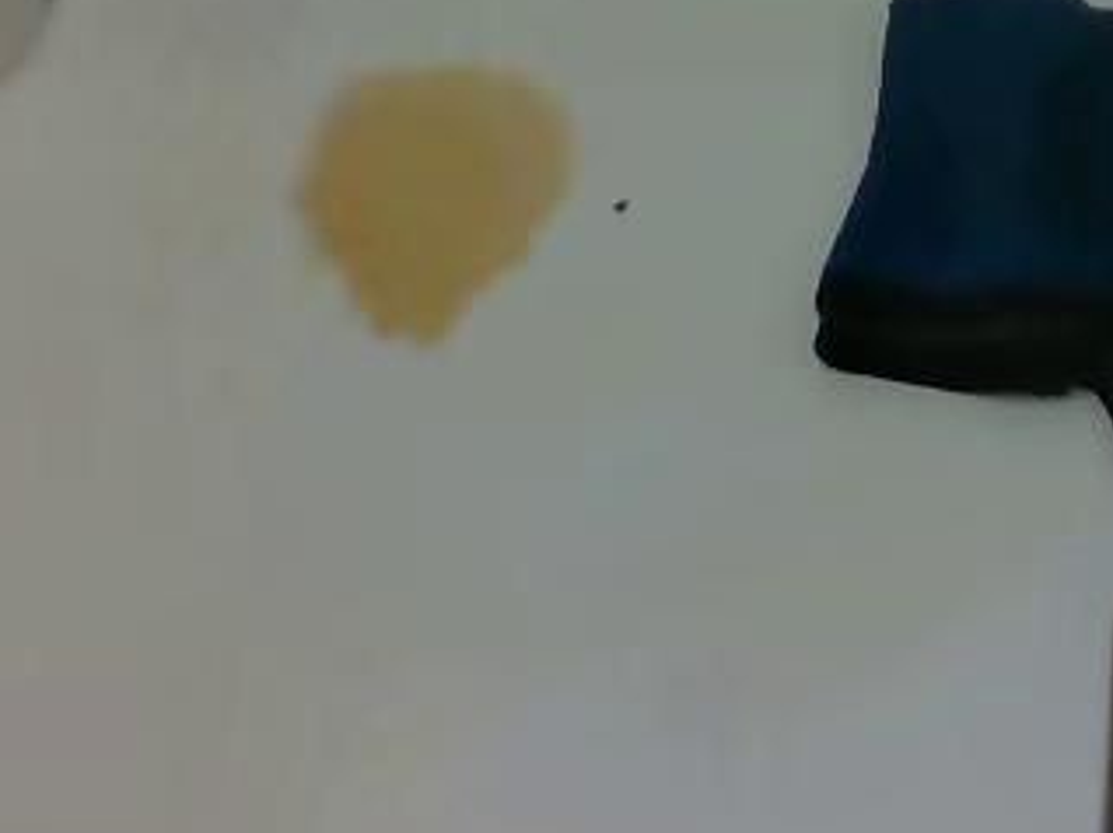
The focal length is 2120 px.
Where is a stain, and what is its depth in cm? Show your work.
Location: (432, 187)
Endpoints: (341, 266), (524, 82)
Apparent size = √((524 − 341)² + (266 − 82)²) = 260 px
True size ≈ 7.6 cm
Depth = focal length × true size ÷ apparent size = 2120 × 7.6 ÷ 260 = 62.0 cm
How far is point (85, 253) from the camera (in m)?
0.628
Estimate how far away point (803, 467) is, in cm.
54.5
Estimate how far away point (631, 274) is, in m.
0.589
